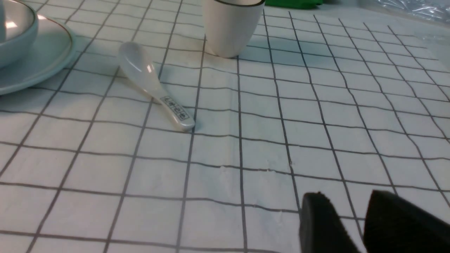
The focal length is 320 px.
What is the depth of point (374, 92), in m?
0.41
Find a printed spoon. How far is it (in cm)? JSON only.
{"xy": [151, 82], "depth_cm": 34.5}
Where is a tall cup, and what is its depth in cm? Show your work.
Position in the image: (230, 26)
Opposite edges: (204, 28), (255, 28)
Apparent span = 255 - 204 = 51 px
Actual span ~ 6.5 cm
Depth = focal length * actual span / apparent span = 320 * 6.5 / 51 = 40.8 cm
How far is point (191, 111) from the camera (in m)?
0.33
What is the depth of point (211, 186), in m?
0.26
